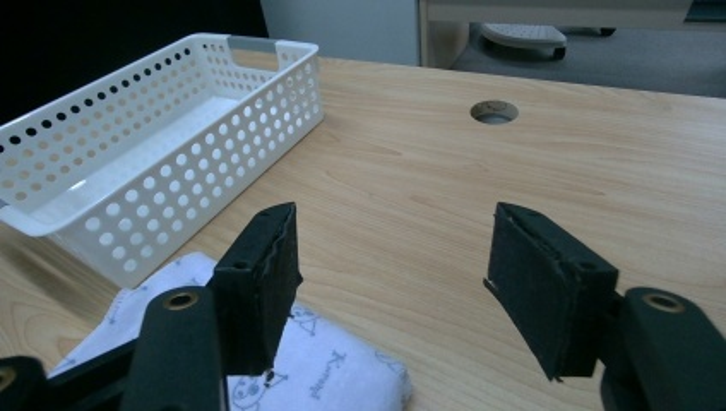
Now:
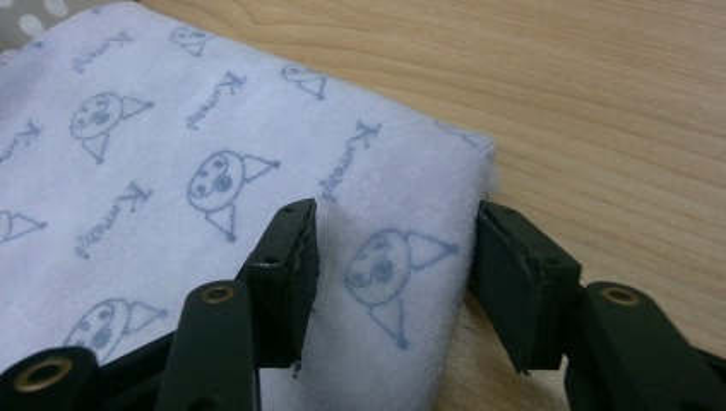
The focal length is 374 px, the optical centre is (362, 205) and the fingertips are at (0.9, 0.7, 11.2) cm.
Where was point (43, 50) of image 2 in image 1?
[147, 292]
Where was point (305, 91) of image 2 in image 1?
[304, 329]
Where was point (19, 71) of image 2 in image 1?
[132, 307]
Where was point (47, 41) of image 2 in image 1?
[150, 286]
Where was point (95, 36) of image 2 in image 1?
[177, 282]
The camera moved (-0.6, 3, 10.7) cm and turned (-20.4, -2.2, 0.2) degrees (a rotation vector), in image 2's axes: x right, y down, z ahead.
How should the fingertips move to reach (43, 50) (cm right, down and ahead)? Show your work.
In image 1: (147, 292)
Lens distortion: small
With the camera's turn undone = (147, 292) rotated by (20.4, 2.2, -0.2) degrees = (169, 157)
Parallax in x = 169 − 43 = 126 px
Pixels from centre = 169 − 362 = -193 px
Depth = (focal length × move right − pixels from centre × move ahead) ÷ parallax = (374 × (-0.6) − (-193) × 10.7) ÷ 126 = (-224.4 − (-2065.1)) ÷ 126 = 1840.7 ÷ 126 = 14.6 cm
Right of the camera ≈ -12.6 cm
Down from the camera ≈ -6.1 cm
Offset = (right, down, depth) − fingertips = (-12.6, -6.1, 14.6) − (0.9, 0.7, 11.2) = (-13.5, -6.8, 3.4) cm
Is that point where the fingertips would close? no
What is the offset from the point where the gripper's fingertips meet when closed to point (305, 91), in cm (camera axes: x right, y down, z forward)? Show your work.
In image 1: (304, 329)
Lens distortion: small
With the camera's turn undone = (304, 329) rotated by (20.4, 2.2, -0.2) degrees = (321, 191)
Parallax in y = 191 − 91 = 100 px
Pixels from centre = 191 − 205 = -14 px
Depth = (focal length × move down − pixels from centre × move ahead) ÷ parallax = (374 × 3 − (-14) × 10.7) ÷ 100 = (1122 − (-149.8)) ÷ 100 = 1271.8 ÷ 100 = 12.7 cm
Right of the camera = (x − centre x) × depth ÷ focal length = (305 − 362) × 12.7 ÷ 374 = -1.9 cm
Down from the camera = (y − centre y) × depth ÷ focal length = (91 − 205) × 12.7 ÷ 374 = -3.9 cm
Offset = (right, down, depth) − fingertips = (-1.9, -3.9, 12.7) − (0.9, 0.7, 11.2) = (-2.8, -4.6, 1.5) cm
Is that point where the fingertips would close? no
